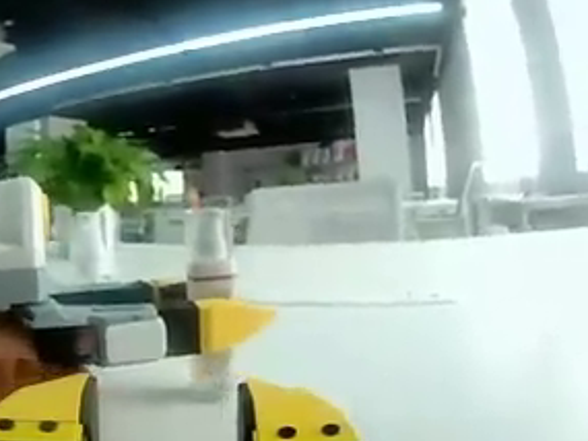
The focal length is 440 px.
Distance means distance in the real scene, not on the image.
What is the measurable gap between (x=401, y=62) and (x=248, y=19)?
2.297m

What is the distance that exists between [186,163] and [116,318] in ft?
17.213

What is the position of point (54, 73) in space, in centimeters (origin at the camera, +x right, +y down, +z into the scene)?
(-246.9, -155.2, 392.0)

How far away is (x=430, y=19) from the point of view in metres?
4.074

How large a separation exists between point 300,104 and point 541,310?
5144 mm

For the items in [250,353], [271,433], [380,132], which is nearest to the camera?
[271,433]

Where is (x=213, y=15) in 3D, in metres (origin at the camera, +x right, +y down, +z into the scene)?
(-0.654, -1.825, 3.560)

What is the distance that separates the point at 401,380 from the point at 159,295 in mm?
175

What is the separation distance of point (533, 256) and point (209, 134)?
4.892 m

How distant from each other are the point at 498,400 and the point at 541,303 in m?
0.231

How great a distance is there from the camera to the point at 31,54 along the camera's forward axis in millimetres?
3515

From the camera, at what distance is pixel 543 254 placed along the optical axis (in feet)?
2.276

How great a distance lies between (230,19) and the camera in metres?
3.663

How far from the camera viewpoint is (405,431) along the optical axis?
215 millimetres

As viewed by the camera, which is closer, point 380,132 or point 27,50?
point 27,50

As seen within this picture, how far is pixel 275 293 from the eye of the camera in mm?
589

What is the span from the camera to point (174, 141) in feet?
17.009

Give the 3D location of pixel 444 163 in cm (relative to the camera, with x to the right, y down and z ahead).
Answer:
(187.0, -63.7, 514.0)

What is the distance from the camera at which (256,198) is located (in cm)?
136.0

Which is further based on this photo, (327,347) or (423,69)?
(423,69)

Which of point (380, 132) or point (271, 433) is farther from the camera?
point (380, 132)

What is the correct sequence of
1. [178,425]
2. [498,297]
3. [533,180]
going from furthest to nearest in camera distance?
[533,180], [498,297], [178,425]

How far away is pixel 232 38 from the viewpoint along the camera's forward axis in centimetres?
391.2
